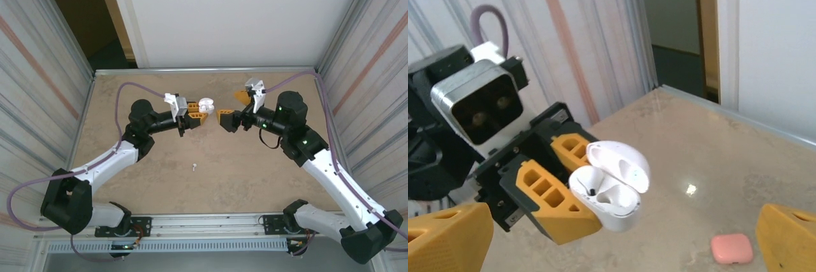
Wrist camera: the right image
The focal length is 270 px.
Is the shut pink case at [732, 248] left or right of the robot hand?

Right.

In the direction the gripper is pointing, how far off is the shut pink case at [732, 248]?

Around 21.2 centimeters to go.

